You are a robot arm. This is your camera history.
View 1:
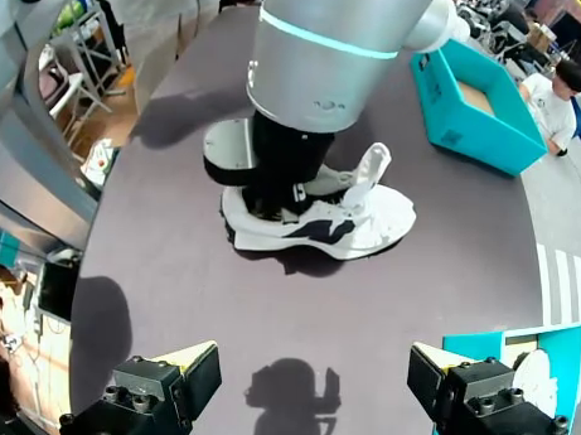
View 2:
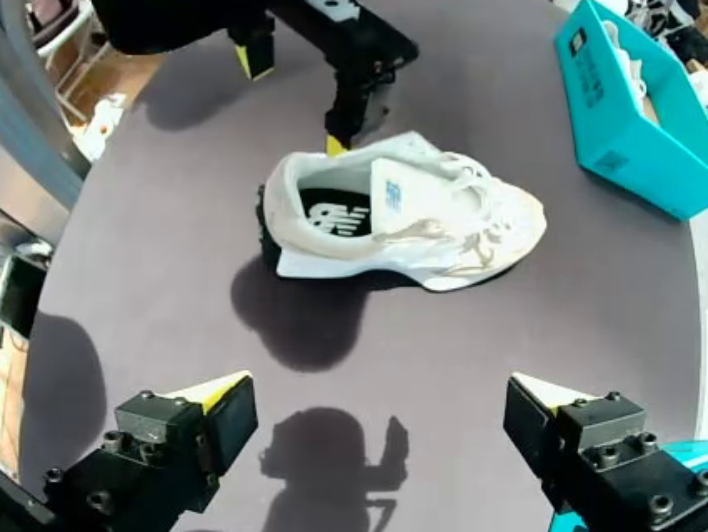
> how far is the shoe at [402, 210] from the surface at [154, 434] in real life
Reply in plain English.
The distance separating the surface at [154, 434] and the shoe at [402, 210] is roughly 23.6 centimetres.
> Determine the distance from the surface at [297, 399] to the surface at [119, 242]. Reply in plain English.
Measured point to point, the surface at [297, 399] and the surface at [119, 242] are 25.3 centimetres apart.
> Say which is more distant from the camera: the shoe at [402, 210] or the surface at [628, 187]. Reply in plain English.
Of the pair the shoe at [402, 210] and the surface at [628, 187], the one farther out is the surface at [628, 187].
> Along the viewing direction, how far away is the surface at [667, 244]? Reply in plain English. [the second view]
The depth of the surface at [667, 244] is 42.2 centimetres.
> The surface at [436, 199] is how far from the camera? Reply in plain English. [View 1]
Along the camera's viewing axis, the surface at [436, 199] is 46.3 centimetres out.
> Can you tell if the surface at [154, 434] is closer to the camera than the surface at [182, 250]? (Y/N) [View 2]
Y
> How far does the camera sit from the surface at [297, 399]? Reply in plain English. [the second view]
By my estimate, the surface at [297, 399] is 30.7 centimetres from the camera.
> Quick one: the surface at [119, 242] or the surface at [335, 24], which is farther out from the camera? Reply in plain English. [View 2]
Of the surface at [335, 24] and the surface at [119, 242], the one sitting further away is the surface at [119, 242].
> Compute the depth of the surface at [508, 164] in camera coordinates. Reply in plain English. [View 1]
Along the camera's viewing axis, the surface at [508, 164] is 49.5 centimetres out.
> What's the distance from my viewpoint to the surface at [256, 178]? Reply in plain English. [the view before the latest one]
The distance between the lens and the surface at [256, 178] is 25.0 centimetres.
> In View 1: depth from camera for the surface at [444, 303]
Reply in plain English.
The z-distance from the camera to the surface at [444, 303] is 38.2 centimetres.
